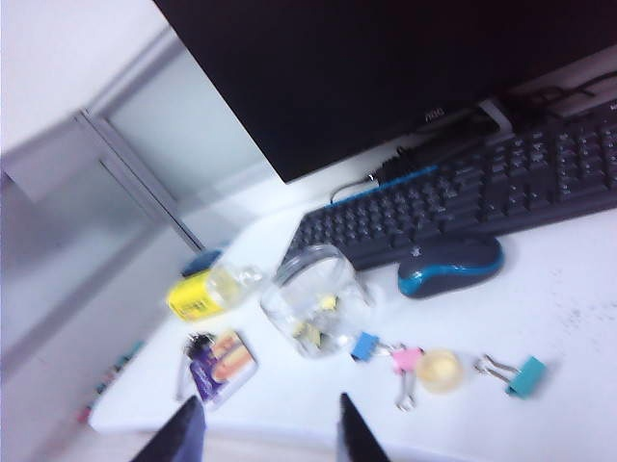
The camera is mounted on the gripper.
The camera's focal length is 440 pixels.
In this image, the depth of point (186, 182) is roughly 39.0 inches.
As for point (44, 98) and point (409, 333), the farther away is point (44, 98).
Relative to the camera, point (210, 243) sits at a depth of 41.9 inches.
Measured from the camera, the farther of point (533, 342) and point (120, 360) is point (120, 360).
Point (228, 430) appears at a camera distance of 17.3 inches.
